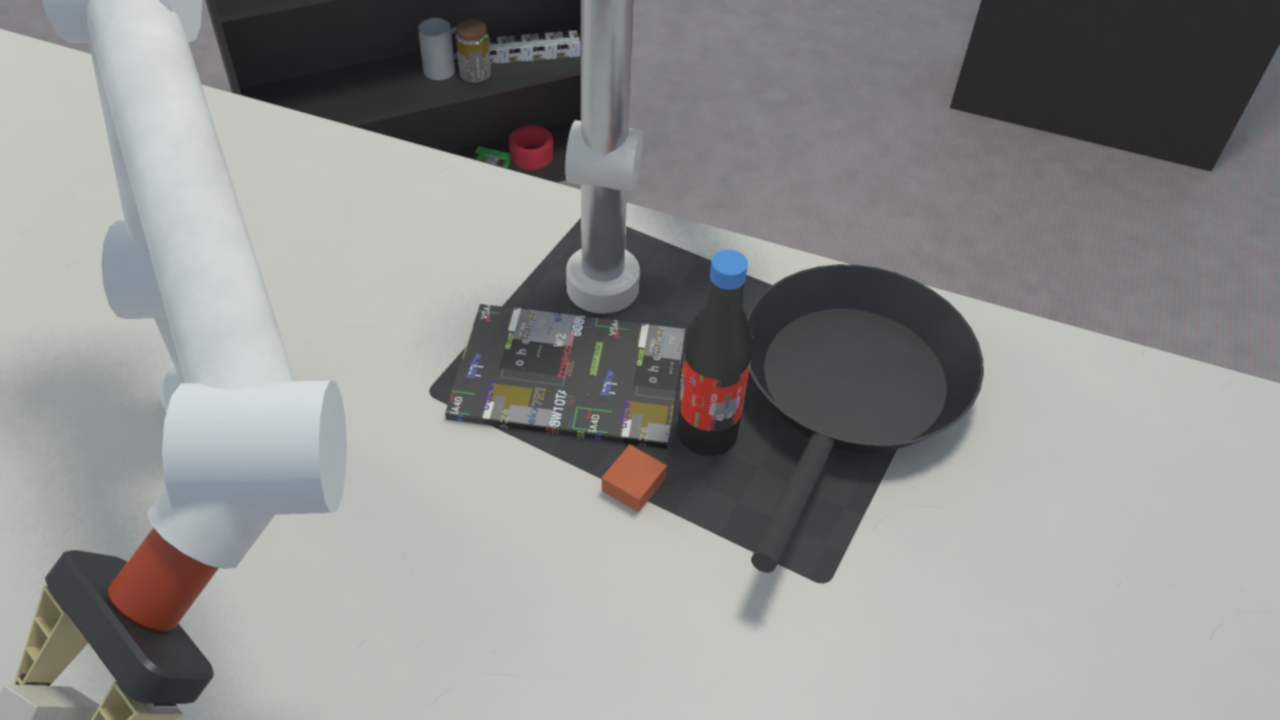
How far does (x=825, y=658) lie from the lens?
952 mm

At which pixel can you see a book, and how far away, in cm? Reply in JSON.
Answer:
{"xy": [568, 376], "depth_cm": 113.1}

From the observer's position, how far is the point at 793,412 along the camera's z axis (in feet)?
3.670

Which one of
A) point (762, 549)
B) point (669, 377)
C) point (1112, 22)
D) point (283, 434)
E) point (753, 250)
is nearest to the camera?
point (283, 434)

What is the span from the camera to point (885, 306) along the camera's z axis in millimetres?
1205

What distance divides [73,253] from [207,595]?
19.04 inches

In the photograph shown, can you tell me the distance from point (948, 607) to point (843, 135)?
1.949m

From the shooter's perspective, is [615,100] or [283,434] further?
[615,100]

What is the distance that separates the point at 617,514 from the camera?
103.9 cm

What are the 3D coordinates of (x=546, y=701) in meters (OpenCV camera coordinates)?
(-0.076, 0.278, 0.919)

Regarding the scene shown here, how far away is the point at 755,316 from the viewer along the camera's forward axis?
1.155 metres

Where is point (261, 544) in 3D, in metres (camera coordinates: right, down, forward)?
(-0.338, 0.165, 1.005)

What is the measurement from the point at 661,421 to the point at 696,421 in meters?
0.058

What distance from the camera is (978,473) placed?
42.64 inches

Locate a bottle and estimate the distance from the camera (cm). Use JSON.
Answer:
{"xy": [716, 361], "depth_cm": 98.0}

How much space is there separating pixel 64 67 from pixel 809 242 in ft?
5.063

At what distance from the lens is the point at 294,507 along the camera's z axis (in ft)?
2.265

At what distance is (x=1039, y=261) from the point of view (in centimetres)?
249.5
